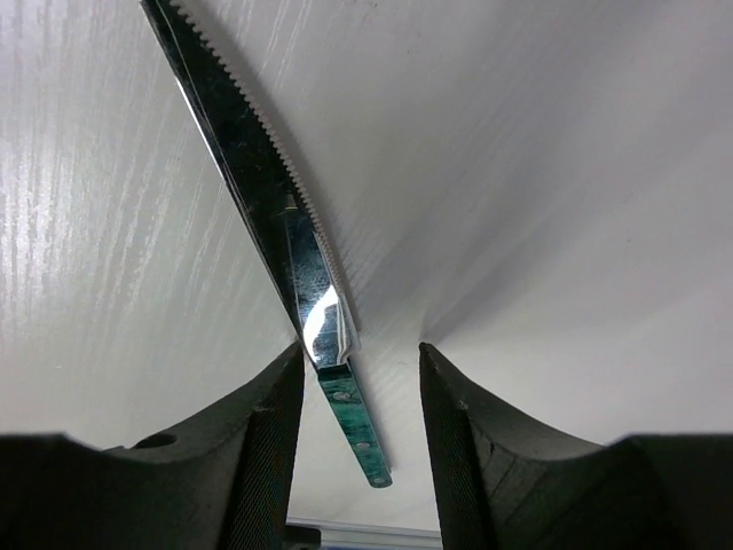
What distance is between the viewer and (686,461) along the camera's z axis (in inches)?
1.38

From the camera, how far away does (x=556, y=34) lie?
0.081 metres

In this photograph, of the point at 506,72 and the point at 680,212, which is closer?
the point at 506,72

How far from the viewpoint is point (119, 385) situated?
16.6 centimetres

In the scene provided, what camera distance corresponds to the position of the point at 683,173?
0.106m

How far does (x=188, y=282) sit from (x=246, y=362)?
4.5 cm

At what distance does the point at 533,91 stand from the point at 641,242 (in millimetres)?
62

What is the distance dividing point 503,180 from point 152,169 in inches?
3.11

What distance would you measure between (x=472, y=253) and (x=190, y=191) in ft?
0.242

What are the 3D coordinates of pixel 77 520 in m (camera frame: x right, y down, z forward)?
(-0.025, 0.021, 0.038)

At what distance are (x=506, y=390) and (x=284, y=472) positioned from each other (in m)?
0.112

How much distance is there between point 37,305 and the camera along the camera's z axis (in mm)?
129

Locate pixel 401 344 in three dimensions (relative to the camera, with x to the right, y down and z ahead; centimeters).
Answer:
(1.3, 2.4, 15.5)

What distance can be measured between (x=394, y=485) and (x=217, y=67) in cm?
24.8

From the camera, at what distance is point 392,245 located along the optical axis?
11.9cm

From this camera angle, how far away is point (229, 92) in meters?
0.080

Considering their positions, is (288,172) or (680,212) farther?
(680,212)

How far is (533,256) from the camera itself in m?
0.125

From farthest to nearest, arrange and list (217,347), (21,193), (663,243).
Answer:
(217,347) → (663,243) → (21,193)

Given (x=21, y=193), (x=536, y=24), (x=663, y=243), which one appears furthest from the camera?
(x=663, y=243)

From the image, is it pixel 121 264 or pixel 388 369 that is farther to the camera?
pixel 388 369

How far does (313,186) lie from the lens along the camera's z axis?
10.0cm

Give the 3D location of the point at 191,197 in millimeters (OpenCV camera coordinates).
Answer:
(-40, -18, 103)
